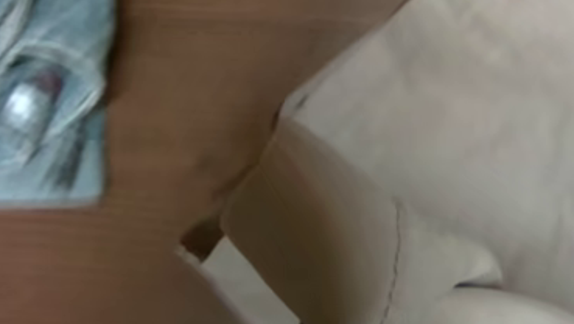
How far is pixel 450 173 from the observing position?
29.5 centimetres

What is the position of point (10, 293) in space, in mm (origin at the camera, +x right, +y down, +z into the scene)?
(-175, 84, 354)

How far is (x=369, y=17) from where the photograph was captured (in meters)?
0.32

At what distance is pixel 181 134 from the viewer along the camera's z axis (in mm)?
336

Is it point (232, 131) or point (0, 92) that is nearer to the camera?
point (0, 92)

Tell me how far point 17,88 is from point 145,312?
0.15 meters

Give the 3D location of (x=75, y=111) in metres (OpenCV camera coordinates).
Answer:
(-0.115, -0.028, 0.296)

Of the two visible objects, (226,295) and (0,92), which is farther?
(226,295)

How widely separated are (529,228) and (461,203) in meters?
0.05

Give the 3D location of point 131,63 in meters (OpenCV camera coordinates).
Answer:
(-0.098, -0.063, 0.338)

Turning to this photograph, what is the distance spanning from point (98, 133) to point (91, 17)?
0.08 meters

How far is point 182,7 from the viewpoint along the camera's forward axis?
1.092 feet

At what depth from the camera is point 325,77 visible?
323 mm

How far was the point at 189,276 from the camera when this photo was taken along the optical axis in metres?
0.34

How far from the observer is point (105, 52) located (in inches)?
11.33

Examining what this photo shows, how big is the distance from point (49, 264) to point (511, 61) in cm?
32.0

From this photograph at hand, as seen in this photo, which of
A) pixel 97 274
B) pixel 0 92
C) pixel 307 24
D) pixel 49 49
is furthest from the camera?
pixel 97 274

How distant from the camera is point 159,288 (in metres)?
0.34

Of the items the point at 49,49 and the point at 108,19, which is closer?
the point at 49,49

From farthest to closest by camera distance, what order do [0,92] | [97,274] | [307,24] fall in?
[97,274]
[307,24]
[0,92]

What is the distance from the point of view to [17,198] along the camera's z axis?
337mm

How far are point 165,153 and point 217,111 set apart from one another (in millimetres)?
42

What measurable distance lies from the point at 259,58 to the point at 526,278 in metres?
0.22
